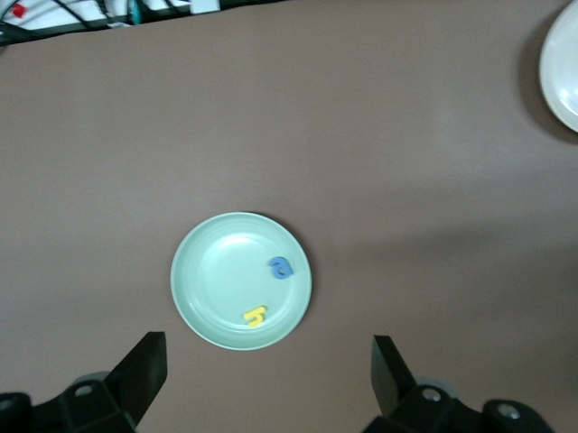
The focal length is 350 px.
Prompt: Does point 32,144 lie beyond 400 millimetres of the camera? Write 1 for yes and 0 for no.
Response: 1

Prompt: Distance of point 517,151 from the lens? In millimeters, please.
Response: Around 490 millimetres.

Prompt: From where this photo was taken, how far away is point 299,377? In millimeters, please.
Response: Around 529 millimetres.

Prompt: Tell me the distance from the camera to point 301,32. In millimeters, please.
Response: Around 494 millimetres.

Prompt: Measure point 32,144 to point 517,151, straight line. In millimeters, please.
Response: Around 714 millimetres.

Prompt: From the camera, how far is point 104,153? In millimeters, please.
Response: Around 521 millimetres.

Prompt: how far is it point 104,153 to point 301,32
In millimeters, please.
Response: Around 339 millimetres.

Prompt: How far from the camera would you say point 355,240 is? In millimeters, please.
Response: Around 510 millimetres.

